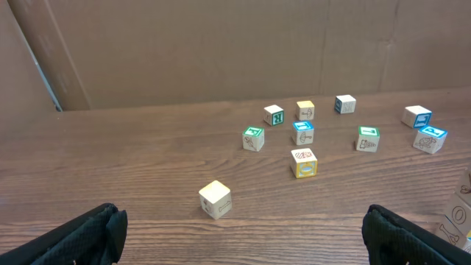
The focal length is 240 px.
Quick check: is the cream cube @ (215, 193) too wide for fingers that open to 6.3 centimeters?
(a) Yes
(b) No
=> b
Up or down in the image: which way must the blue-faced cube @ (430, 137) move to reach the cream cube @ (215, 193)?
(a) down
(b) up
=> a
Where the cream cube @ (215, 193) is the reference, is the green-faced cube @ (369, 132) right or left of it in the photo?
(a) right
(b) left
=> a
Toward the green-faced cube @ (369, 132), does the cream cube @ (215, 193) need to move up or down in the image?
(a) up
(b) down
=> a
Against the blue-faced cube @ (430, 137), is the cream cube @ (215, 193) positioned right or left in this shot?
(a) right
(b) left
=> b
